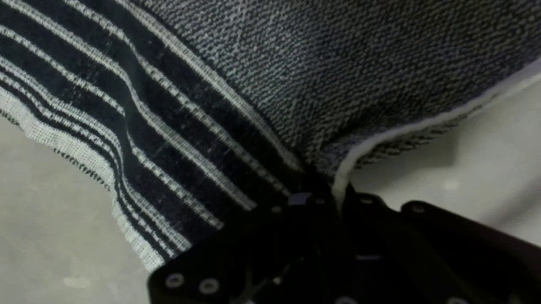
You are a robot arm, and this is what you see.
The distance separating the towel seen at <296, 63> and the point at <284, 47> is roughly one centimetre.
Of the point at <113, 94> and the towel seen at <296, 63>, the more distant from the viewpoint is the point at <113, 94>.
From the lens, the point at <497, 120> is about nineteen centimetres away.
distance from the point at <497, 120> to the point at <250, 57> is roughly fifteen centimetres
